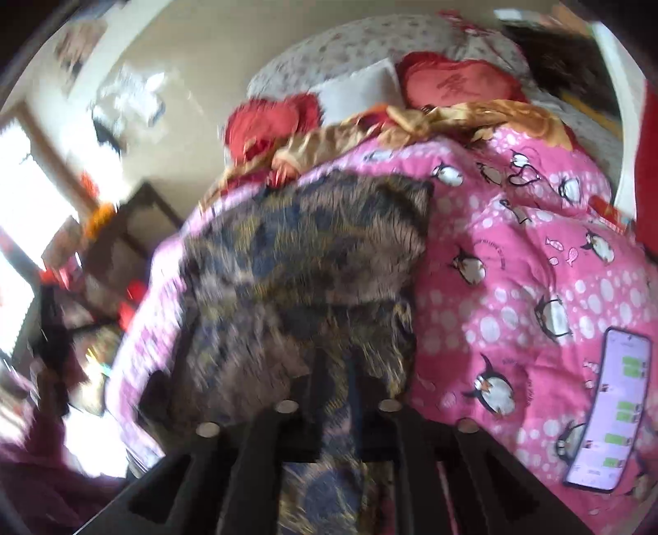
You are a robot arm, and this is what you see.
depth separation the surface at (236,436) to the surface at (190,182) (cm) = 139.1
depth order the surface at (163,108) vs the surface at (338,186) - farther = surface at (163,108)
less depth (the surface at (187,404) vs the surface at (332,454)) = surface at (332,454)
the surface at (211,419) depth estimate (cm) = 26.6
